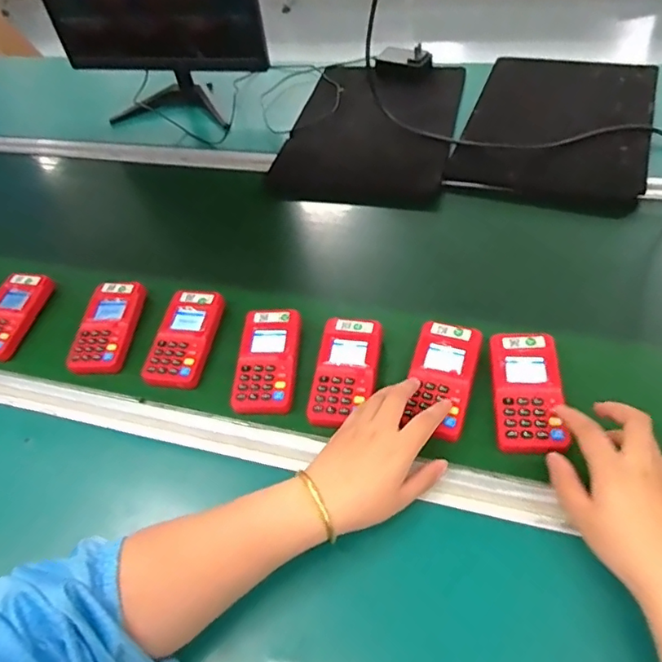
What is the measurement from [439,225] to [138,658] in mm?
588

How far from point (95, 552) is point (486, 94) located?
0.81 metres

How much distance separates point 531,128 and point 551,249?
20.1 centimetres

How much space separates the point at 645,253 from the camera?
2.078 ft

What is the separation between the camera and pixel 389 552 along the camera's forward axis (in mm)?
454

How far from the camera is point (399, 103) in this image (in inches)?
32.01

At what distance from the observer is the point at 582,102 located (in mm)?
791

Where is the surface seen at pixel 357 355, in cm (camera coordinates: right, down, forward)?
(2.8, 2.6, 56.0)

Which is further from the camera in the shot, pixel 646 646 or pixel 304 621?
pixel 304 621

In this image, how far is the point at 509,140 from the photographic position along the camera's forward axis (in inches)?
29.77

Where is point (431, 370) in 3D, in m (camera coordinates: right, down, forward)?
(0.100, 0.039, 0.534)

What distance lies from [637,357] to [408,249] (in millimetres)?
312

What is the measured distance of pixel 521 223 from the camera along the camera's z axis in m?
0.70

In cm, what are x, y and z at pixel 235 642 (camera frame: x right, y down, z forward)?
(-7.5, 24.4, 42.3)

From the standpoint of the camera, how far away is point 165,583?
395 millimetres

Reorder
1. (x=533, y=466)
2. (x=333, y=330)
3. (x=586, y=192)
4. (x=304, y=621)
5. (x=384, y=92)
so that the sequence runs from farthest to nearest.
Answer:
(x=384, y=92) > (x=586, y=192) > (x=333, y=330) > (x=533, y=466) > (x=304, y=621)

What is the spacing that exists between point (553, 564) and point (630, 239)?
0.41 metres

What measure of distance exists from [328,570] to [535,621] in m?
0.17

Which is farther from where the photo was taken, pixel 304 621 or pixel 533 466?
pixel 533 466

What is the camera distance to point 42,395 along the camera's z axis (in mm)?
596

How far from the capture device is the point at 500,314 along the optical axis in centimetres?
71.8

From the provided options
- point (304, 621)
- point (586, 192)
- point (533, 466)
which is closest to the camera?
point (304, 621)

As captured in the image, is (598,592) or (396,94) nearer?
(598,592)
